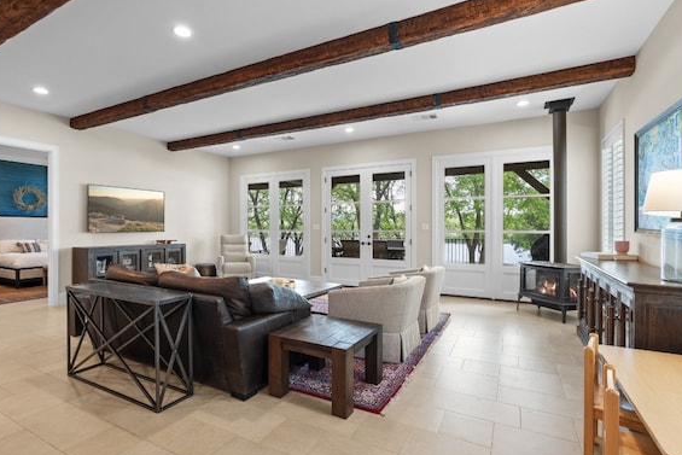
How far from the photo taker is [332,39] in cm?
327

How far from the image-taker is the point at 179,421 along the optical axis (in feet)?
7.17

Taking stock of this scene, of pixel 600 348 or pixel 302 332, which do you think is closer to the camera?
pixel 600 348

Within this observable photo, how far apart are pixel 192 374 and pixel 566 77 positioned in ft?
14.8

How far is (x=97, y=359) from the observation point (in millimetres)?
3192

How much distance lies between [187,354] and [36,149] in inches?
184

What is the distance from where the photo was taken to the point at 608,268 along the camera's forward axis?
2.91m

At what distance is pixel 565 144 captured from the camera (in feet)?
16.0

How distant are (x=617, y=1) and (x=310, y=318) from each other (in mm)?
3373

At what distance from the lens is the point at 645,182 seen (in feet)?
10.8

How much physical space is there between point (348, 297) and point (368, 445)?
4.43 ft

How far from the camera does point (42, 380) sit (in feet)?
8.88

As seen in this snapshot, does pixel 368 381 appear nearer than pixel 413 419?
No

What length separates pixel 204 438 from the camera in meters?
2.02

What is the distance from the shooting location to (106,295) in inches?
101

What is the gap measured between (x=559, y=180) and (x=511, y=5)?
3.02m

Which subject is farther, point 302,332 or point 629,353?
point 302,332

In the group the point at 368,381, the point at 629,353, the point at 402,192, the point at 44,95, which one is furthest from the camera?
the point at 402,192

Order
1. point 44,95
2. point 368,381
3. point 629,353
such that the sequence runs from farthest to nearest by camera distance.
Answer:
point 44,95 > point 368,381 > point 629,353

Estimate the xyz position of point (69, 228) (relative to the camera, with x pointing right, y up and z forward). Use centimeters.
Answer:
(-425, -2, 558)

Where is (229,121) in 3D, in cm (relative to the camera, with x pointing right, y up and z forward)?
(-176, 167, 576)

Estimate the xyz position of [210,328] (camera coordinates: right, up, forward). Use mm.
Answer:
(-915, -712, 2514)

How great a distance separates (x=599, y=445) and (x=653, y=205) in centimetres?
137
